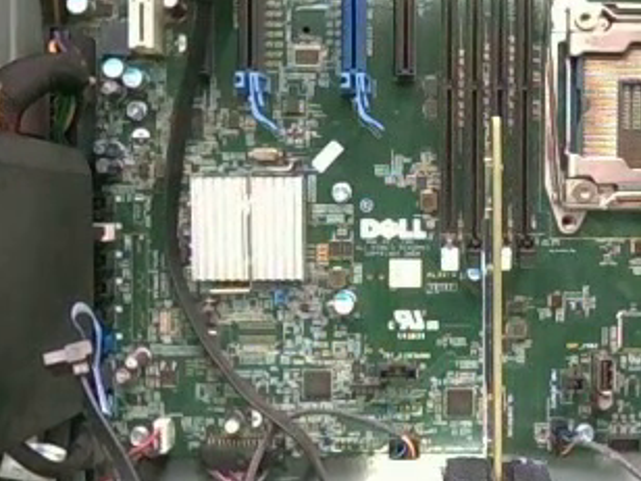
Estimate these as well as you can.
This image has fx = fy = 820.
1. Tell me the distance from the viewpoint to the green motherboard @ (406,271). [millimetres] Answer in JSON.
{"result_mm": 336}
2. Q: distance between the green motherboard @ (406,271) and the empty processor socket @ (637,111)? [millimetres] Answer in JSON.
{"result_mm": 115}
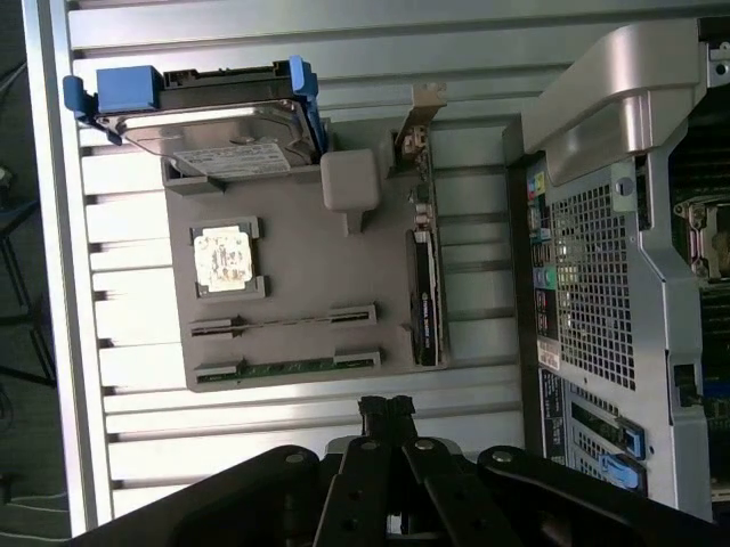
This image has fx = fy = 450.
3. Tell me the distance from the viewpoint to the grey parts holder @ (302,268). [millimetres] Answer in JSON.
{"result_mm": 360}
4. Q: distance between the grey parts holder @ (302,268) and the spot at pixel (246,498)? [millimetres] Answer in JSON.
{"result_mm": 279}
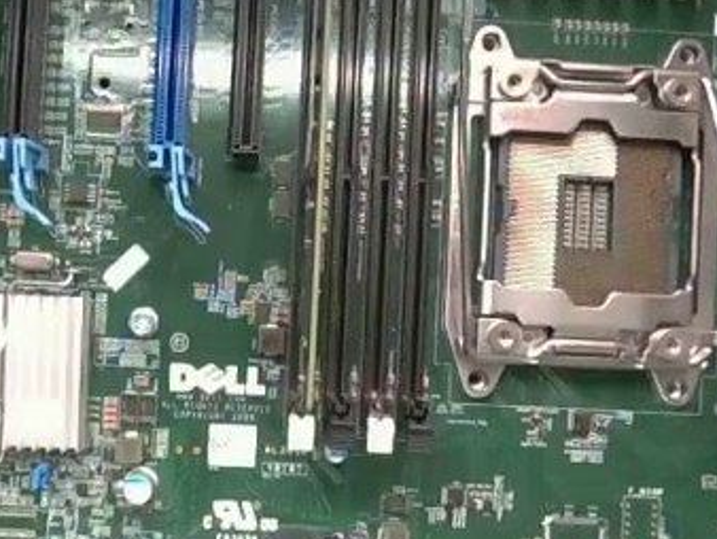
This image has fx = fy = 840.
5. Tell me the distance from the viewpoint to the thin pale-green strip @ (317,170). [millimetres] Answer in JSON.
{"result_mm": 232}
6. Q: distance between the thin pale-green strip @ (317,170) and the silver heatsink @ (3,372)? [millimetres] Answer in JSON.
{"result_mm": 101}
